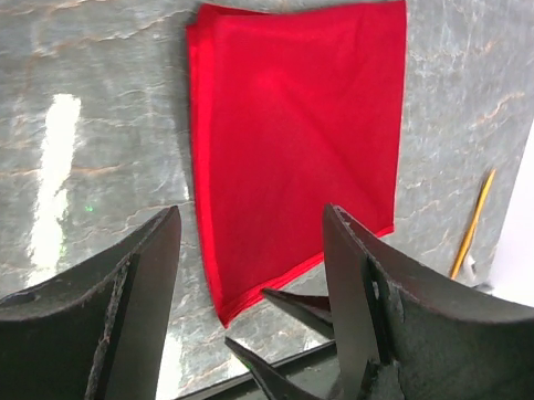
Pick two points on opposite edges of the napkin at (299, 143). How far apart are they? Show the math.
Real size ≈ 22.5 cm
Endpoints: (296, 12), (302, 273)
Size in pixels = √((302 - 296)² + (273 - 12)²) = 261 px
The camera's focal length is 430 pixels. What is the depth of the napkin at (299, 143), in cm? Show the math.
Distance from the camera = focal length × real size / size in pixels = 430 × 22.5 / 261 = 37.1 cm
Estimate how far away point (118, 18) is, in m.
0.24
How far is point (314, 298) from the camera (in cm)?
30.5
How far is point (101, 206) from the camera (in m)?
0.26
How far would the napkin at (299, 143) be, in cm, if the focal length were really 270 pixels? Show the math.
Distance from the camera = focal length × real size / size in pixels = 270 × 22.5 / 261 = 23.3 cm
